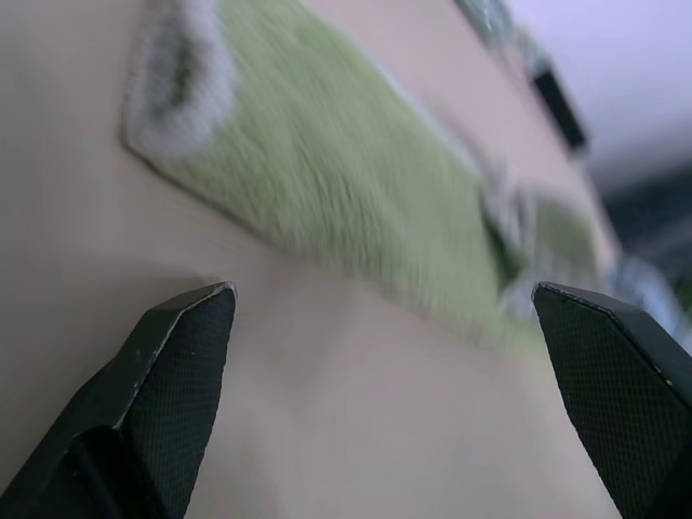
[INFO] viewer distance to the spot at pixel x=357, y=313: 134 mm
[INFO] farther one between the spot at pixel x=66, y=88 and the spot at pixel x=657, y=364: The spot at pixel x=66, y=88
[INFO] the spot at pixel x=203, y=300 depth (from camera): 82 mm
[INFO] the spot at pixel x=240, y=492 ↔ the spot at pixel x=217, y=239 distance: 56 mm
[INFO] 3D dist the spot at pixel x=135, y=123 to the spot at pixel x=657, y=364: 109 mm
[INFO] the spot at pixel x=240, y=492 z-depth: 86 mm
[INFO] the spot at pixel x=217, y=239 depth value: 103 mm
